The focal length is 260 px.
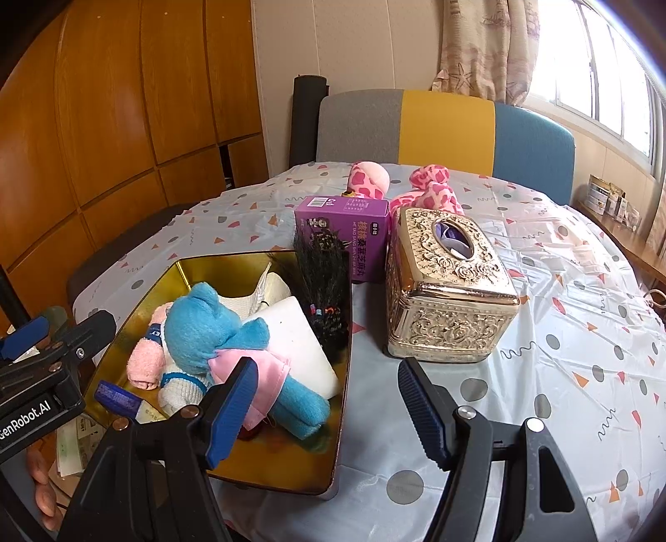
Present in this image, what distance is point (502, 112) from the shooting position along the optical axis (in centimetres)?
61.0

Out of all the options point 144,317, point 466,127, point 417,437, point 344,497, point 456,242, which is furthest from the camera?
point 466,127

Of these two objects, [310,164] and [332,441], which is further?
[310,164]

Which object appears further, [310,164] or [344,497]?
[310,164]

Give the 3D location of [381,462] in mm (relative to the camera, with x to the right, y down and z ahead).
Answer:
(44, 139, 172)

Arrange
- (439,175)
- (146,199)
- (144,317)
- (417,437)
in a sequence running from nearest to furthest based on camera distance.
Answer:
(417,437), (144,317), (439,175), (146,199)

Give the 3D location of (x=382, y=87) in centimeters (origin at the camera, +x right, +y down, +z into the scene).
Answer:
(26.6, -98.2, 92.3)

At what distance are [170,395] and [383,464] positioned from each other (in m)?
0.19

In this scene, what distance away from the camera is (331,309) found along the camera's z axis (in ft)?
0.86

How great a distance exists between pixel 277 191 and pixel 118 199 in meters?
0.66

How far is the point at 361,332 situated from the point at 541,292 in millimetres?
318

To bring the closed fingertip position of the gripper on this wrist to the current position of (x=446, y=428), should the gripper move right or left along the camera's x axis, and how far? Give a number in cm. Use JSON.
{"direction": "right", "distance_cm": 3.6}

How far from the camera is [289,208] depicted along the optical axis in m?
0.57

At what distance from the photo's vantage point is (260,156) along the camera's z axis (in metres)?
1.37

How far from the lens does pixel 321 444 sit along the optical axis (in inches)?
7.45

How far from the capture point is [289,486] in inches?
6.28

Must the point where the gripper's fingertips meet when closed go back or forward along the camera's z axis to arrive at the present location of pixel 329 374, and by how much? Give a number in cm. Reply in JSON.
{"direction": "forward", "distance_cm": 7.9}

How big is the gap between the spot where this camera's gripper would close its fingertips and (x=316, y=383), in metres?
0.08

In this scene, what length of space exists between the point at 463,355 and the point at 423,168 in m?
0.29

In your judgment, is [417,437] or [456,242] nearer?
[417,437]

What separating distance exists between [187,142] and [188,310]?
44.65 inches

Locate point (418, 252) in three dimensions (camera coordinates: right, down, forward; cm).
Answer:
(8.3, -3.6, 22.1)

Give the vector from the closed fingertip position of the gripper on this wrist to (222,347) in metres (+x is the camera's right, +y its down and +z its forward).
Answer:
(-0.077, 0.004, 0.044)

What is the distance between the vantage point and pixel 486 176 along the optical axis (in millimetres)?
743

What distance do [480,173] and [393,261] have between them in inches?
31.77

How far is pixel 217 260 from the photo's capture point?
1.147 ft

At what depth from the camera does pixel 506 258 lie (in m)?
0.39
